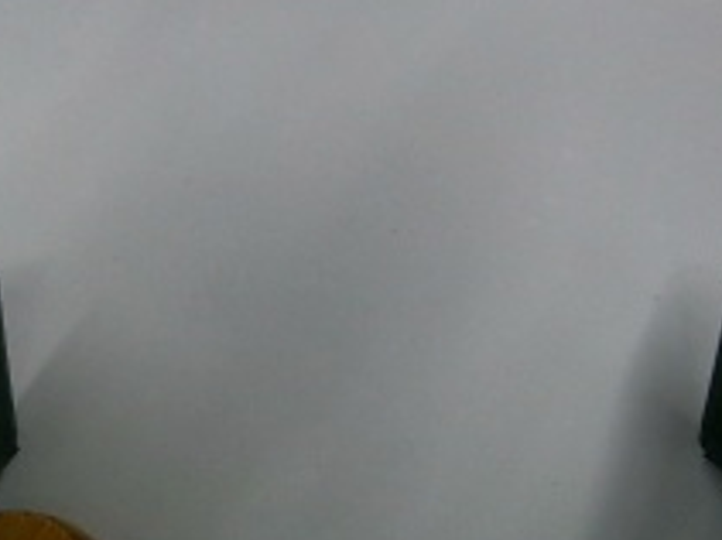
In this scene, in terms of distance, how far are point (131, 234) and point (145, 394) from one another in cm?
2.4

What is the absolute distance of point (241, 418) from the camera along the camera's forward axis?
0.097 m

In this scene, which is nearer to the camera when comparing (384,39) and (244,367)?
(244,367)

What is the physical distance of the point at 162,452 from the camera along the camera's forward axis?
3.73 inches

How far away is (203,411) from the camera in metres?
0.097

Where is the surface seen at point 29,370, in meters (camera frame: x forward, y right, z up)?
(0.097, -0.045, -0.014)

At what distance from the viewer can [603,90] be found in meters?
0.121

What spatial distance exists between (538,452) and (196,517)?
0.146 ft

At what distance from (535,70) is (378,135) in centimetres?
2.9

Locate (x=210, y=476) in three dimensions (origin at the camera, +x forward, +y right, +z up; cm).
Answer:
(9.4, -1.9, -2.7)

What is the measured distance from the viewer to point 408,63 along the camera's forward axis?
121 mm

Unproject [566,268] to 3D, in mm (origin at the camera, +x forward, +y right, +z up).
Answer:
(109, 29, 0)

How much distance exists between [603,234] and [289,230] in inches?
1.81

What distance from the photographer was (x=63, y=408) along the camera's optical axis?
9.6 cm

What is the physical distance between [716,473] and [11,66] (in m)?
0.119

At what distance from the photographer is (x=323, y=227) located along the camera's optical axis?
10.9 cm

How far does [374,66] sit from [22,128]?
0.056 m

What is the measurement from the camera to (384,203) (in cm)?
11.1

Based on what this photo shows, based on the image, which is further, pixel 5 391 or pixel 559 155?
pixel 559 155

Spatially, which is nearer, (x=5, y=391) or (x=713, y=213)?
(x=5, y=391)

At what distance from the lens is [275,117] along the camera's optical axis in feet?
0.377
